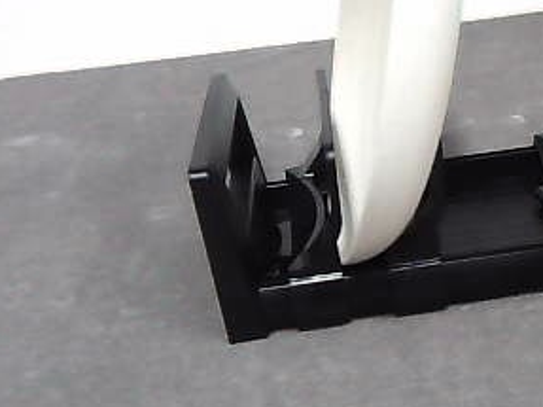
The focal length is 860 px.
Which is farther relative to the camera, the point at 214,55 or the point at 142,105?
the point at 214,55

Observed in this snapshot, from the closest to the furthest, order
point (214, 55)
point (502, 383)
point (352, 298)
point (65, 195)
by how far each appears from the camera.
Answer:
point (502, 383)
point (352, 298)
point (65, 195)
point (214, 55)

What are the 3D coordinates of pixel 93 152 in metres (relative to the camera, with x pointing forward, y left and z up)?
(0.579, 0.110, 0.031)

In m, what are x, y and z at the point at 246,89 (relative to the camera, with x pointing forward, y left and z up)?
(0.642, 0.016, 0.081)

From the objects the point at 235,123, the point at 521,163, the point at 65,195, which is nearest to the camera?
the point at 235,123

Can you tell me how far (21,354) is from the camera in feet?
1.258

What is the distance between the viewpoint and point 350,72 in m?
0.425

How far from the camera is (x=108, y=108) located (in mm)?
646

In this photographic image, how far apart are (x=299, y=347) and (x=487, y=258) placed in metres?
0.086

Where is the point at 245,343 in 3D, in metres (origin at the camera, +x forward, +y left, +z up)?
(0.361, 0.011, -0.058)

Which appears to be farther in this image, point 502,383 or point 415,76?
point 502,383

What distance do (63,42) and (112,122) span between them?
0.147m

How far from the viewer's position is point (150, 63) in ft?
2.401

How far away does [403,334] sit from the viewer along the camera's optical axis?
34.6 cm

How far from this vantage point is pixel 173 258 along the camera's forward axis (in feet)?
1.435

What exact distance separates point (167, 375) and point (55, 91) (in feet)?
1.305

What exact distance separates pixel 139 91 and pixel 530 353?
16.71 inches

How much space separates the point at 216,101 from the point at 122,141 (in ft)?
0.676

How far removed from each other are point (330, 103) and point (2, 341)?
0.626ft

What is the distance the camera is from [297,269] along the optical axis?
1.182 ft

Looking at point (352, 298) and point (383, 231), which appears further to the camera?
point (352, 298)

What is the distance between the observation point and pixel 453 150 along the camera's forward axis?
502 mm

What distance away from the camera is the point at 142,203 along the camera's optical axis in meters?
0.497
